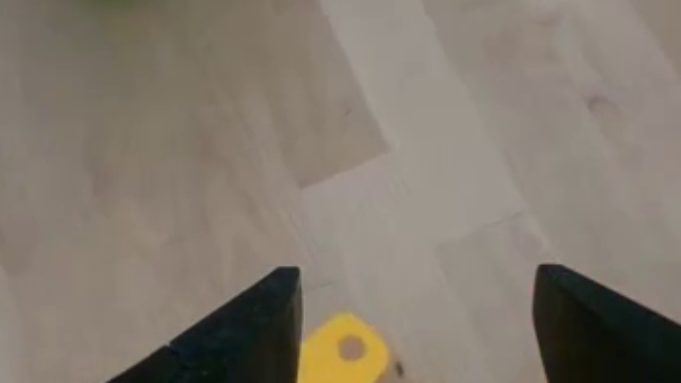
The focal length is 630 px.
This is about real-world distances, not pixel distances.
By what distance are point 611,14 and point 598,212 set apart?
103mm

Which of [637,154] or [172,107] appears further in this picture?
[172,107]

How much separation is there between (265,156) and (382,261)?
75 millimetres

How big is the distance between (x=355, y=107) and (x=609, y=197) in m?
0.123

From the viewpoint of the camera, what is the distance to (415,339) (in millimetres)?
264

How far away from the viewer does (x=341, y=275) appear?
27.7cm

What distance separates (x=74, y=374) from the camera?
276mm

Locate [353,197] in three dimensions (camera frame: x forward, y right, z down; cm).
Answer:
(28.8, 0.6, 0.3)

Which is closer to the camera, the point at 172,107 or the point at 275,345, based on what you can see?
the point at 275,345

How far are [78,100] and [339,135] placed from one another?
0.447ft

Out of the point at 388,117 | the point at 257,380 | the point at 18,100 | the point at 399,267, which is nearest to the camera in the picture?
the point at 257,380

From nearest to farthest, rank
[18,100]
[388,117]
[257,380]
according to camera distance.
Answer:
[257,380] → [388,117] → [18,100]

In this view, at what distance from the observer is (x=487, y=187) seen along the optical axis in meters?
0.282

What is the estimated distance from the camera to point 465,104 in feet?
0.974

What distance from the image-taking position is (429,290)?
27.0 centimetres

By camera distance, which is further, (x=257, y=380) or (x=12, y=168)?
(x=12, y=168)

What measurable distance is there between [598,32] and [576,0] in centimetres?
2.0

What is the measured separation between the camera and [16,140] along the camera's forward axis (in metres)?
0.319

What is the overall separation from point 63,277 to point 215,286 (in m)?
0.072

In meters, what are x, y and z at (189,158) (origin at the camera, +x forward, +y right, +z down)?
(0.304, -0.072, -0.016)

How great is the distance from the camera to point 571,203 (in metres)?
0.275

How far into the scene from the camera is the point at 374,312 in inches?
10.64

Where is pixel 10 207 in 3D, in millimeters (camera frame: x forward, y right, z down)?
(307, -159, 7)
